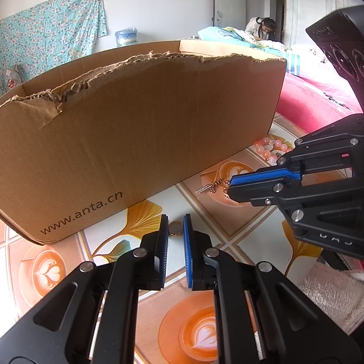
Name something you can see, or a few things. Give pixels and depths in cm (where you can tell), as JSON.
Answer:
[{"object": "pink bed", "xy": [315, 101], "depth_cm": 26.3}, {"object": "white fluffy cloth", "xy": [340, 291]}, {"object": "table", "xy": [247, 240], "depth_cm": 12.1}, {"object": "torn cardboard box", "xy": [124, 134], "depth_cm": 9.3}, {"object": "small gold ring", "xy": [175, 229]}]

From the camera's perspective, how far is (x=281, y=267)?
4.08 inches

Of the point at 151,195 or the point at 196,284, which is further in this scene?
the point at 151,195

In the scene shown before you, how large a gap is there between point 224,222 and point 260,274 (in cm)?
7.1

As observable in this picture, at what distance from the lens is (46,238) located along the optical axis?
0.340 ft

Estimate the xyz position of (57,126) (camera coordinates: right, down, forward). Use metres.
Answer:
(-0.060, -0.027, 0.065)

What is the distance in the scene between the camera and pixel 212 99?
11.3 centimetres

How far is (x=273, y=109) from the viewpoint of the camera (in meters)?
0.176

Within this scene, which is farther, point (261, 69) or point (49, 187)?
point (261, 69)

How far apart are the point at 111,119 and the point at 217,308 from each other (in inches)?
3.98

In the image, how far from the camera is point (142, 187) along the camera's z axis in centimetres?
13.5

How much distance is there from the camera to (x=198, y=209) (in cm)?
14.2

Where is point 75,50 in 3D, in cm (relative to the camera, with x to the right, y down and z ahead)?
(-115.1, -143.4, 118.0)

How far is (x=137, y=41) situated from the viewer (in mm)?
1398

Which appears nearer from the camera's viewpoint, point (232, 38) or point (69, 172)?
point (69, 172)

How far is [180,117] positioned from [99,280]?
106 millimetres

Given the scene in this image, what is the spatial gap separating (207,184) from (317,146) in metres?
0.105

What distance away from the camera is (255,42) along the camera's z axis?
26.39 inches
